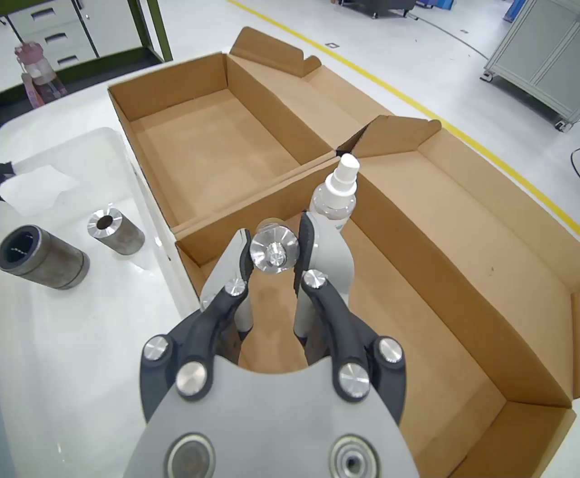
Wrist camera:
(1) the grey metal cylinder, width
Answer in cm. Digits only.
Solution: 3.8
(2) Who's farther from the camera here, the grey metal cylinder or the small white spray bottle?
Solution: grey metal cylinder
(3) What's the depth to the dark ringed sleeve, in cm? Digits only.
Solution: 20.5
